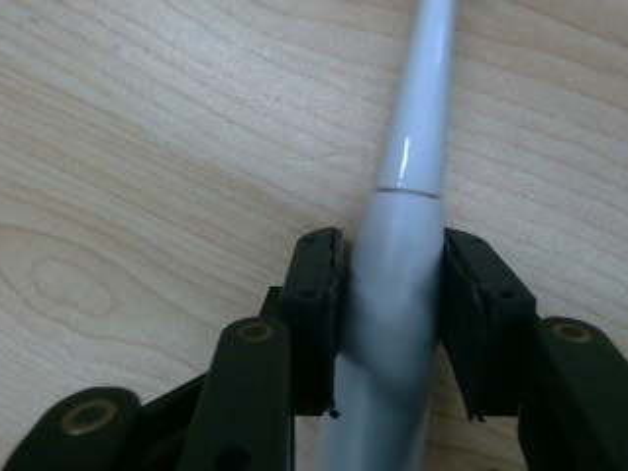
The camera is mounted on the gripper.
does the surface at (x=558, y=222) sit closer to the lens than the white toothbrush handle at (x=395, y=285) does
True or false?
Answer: False
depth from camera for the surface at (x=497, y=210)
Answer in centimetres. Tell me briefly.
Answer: The surface at (x=497, y=210) appears at a camera distance of 10.7 centimetres.
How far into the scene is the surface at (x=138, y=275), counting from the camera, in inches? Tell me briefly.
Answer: Along the camera's viewing axis, the surface at (x=138, y=275) is 4.7 inches out.
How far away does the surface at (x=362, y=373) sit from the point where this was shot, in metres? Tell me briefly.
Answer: The depth of the surface at (x=362, y=373) is 0.083 metres.
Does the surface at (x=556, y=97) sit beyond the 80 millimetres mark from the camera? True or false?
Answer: True
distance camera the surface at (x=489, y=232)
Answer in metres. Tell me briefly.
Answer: In this image, the depth of the surface at (x=489, y=232) is roughly 0.107 metres.
